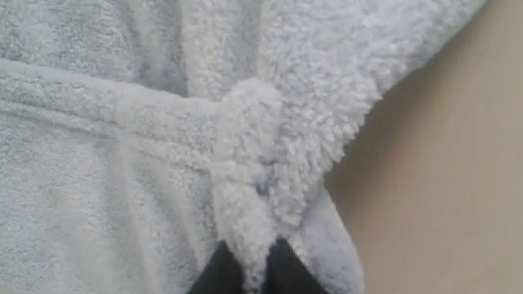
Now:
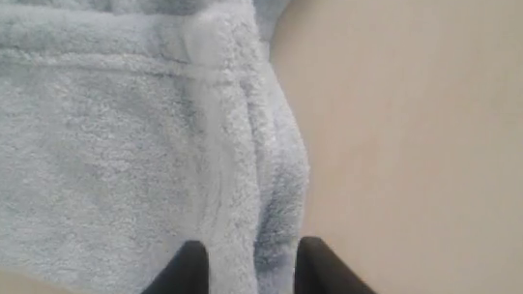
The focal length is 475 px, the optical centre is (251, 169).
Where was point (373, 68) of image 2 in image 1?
[521, 180]
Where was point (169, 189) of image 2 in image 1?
hidden
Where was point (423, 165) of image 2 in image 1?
out of view
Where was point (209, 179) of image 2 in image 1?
hidden
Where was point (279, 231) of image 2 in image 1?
out of view
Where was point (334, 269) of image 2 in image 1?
on the gripper
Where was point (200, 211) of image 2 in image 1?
out of view
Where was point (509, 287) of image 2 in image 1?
out of view
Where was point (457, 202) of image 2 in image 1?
out of view
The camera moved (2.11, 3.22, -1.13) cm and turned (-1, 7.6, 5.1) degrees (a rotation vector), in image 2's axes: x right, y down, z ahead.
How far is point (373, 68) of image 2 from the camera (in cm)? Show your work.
In image 1: (521, 180)
Lens distortion: small
With the camera's turn undone = (521, 180) rotated by (1, -7.6, -5.1) degrees = (443, 151)
Shift in y = 151 − 68 = 83 px
Pixels from centre = 151 − 169 = -18 px
Depth = (focal length × move down − pixels from centre × move ahead) / shift = (475 × 3.22 − (-18) × (-1.13)) / 83 = (1529.5 − 20.34) / 83 = 1509.16 / 83 = 18.2 cm
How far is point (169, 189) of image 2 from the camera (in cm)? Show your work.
In image 1: hidden, so can't triangulate
Depth ≈ 19.0 cm
